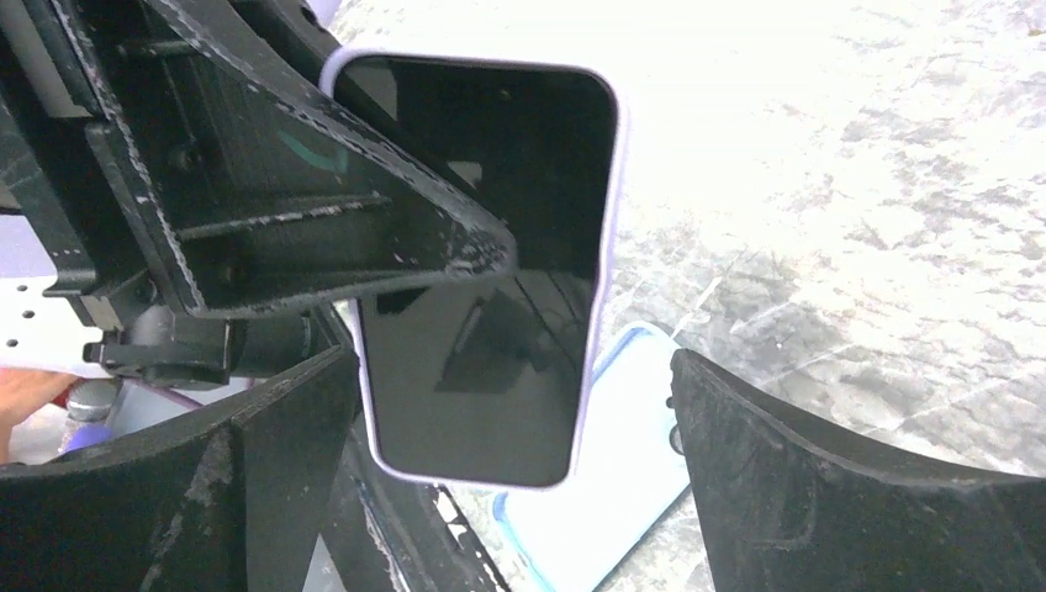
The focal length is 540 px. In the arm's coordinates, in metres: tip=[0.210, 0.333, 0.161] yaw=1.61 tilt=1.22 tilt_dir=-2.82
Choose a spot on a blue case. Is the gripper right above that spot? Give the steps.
Blue case: pixel (575, 524)
Spot straight below the gripper: (555, 368)
Offset right in the picture ≈ -0.077 m, after correcting for the viewing angle (in raw pixels, the point is right of the landing spot)
Offset up in the picture ≈ -0.068 m
Picture right, in the arm's axes = (cos(yaw), sin(yaw)) = (cos(1.61), sin(1.61)) = (-0.039, 0.999)
Picture up, in the arm's axes = (-sin(yaw), cos(yaw)) = (-0.999, -0.039)
Move = offset right × picture right + offset up × picture up = -0.077 × (-0.039, 0.999) + (-0.068) × (-0.999, -0.039) = (0.071, -0.074) m
Target = tip + move = (0.210, 0.333) + (0.071, -0.074) = (0.281, 0.259) m
Length of the move = √(0.071² + (-0.074)²) = 0.103 m
Lined up (within 0.02 m)? 0.103 ≥ 0.02, so no
